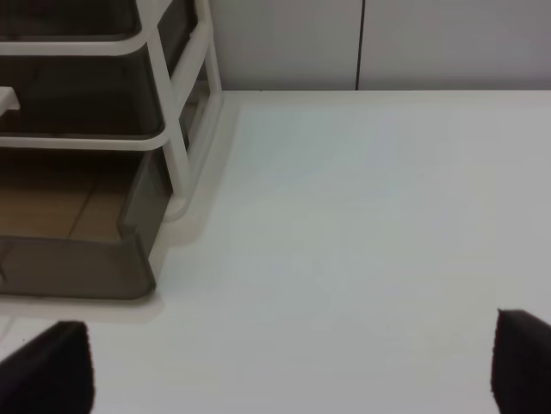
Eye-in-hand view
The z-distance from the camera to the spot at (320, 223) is 48.6 centimetres.
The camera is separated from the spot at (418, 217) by 48.8 centimetres.
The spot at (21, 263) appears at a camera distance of 40.5 centimetres.
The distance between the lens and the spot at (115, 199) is 49.0 centimetres.
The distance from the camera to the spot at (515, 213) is 48.8 centimetres.
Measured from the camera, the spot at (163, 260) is 46.2 centimetres away.
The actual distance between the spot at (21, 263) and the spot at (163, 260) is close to 11.1 centimetres.
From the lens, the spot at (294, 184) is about 52.2 centimetres away.
